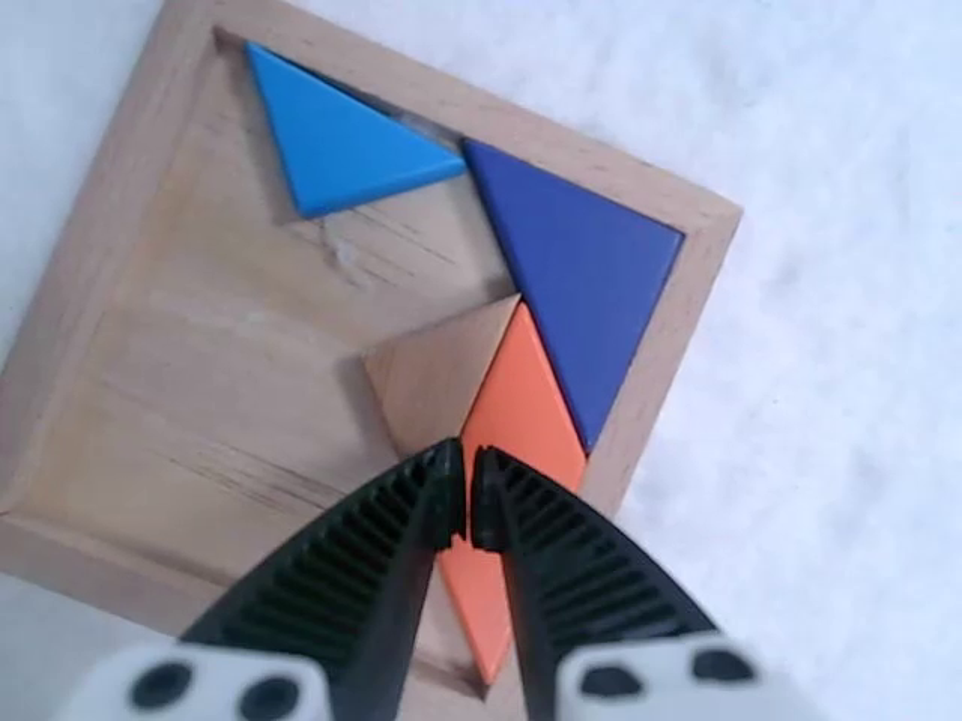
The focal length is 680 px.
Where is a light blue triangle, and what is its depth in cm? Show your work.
Location: (349, 156)
Opposite edges: (297, 211), (358, 101)
Size in pixels = sqrt((358 - 297)**2 + (211 - 101)**2) = 126 px
Physical size ~ 2.5 cm
Depth = focal length * physical size / size in pixels = 680 * 2.5 / 126 = 13.5 cm
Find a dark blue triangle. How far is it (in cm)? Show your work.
Location: (589, 262)
Opposite edges: (523, 296), (678, 231)
Size in pixels = sqrt((678 - 523)**2 + (296 - 231)**2) = 168 px
Physical size ~ 3.4 cm
Depth = focal length * physical size / size in pixels = 680 * 3.4 / 168 = 13.8 cm
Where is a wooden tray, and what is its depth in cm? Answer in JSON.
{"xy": [188, 412], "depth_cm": 13.9}
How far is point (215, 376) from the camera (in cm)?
13.9
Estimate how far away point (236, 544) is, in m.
0.140
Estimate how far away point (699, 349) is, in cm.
14.7
